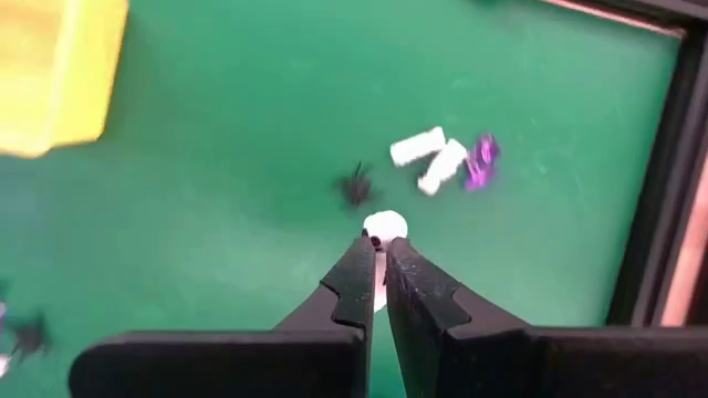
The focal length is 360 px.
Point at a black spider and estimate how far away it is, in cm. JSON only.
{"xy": [355, 184], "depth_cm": 23.1}
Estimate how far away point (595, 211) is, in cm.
23.6
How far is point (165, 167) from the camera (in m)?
0.228
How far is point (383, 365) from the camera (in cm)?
23.6
